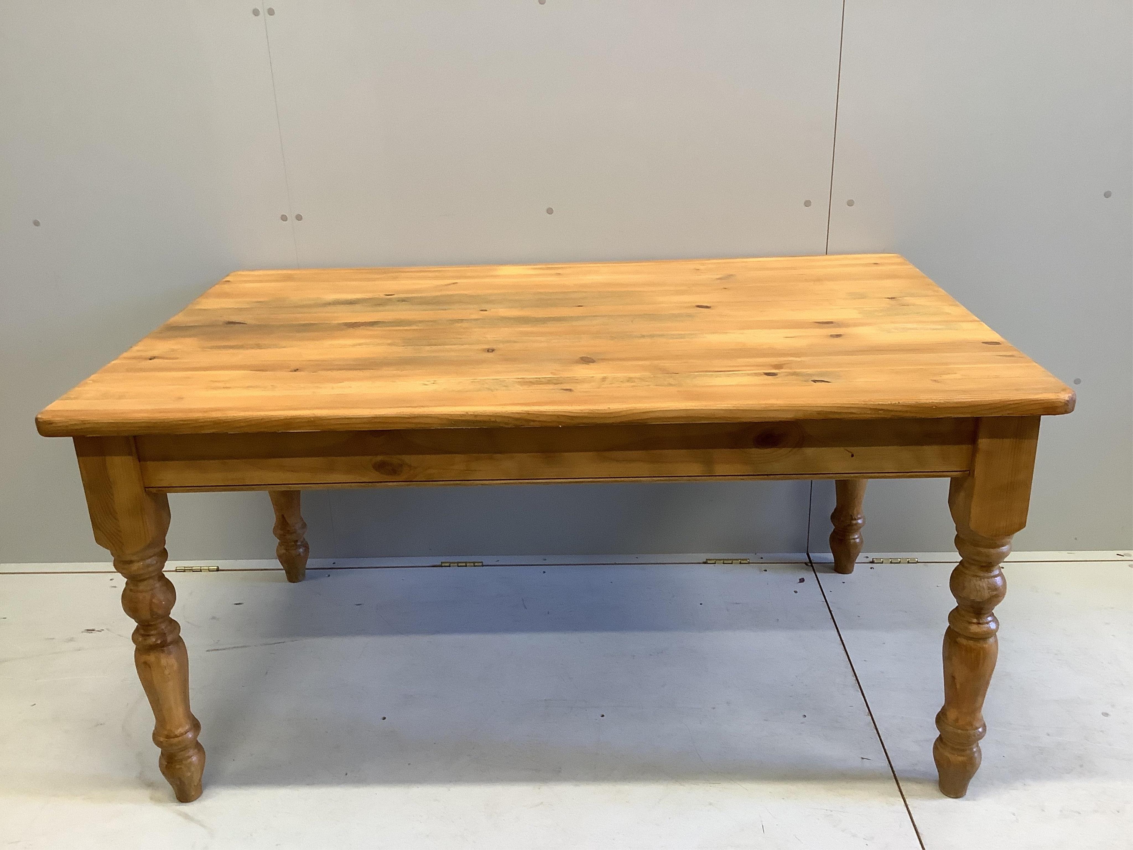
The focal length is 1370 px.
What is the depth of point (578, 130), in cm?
270.7
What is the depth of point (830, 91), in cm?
266.1
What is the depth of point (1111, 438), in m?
2.916
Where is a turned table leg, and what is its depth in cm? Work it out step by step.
Location: (980, 587)
Opposite edges: (950, 795), (1004, 417)
Size in pixels = √((1004 − 950)² + (795 − 417)²) = 382 px
True size ≈ 60.4 cm
Depth = focal length × true size / size in pixels = 1370 × 60.4 / 382 = 216.6 cm
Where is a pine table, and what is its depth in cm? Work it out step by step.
Location: (560, 412)
Opposite edges: (36, 420), (1067, 405)
Size in pixels = √((1067 − 36)² + (420 − 405)²) = 1031 px
True size ≈ 161.7 cm
Depth = focal length × true size / size in pixels = 1370 × 161.7 / 1031 = 214.9 cm
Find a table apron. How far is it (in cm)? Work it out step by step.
Location: (560, 452)
Opposite edges: (140, 464), (973, 441)
Size in pixels = √((973 − 140)² + (464 − 441)²) = 833 px
True size ≈ 128.4 cm
Depth = focal length × true size / size in pixels = 1370 × 128.4 / 833 = 211.2 cm
